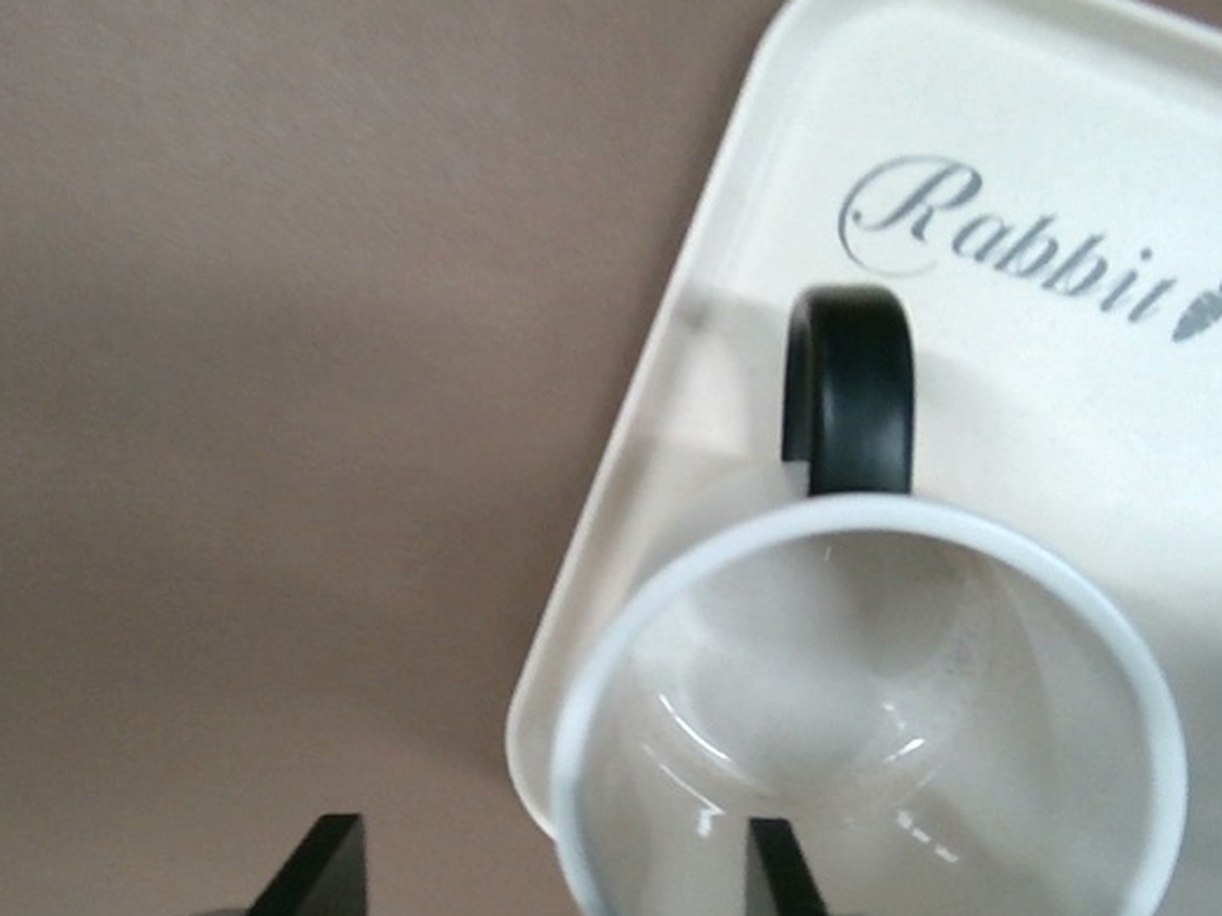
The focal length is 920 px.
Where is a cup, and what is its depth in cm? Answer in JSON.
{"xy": [846, 655], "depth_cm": 22.1}
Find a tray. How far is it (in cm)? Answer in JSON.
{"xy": [1098, 189], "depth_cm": 19.4}
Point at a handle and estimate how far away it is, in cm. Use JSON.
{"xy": [851, 389], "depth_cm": 13.9}
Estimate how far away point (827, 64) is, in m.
0.19
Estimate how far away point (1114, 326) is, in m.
0.20
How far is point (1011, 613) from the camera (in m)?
0.21
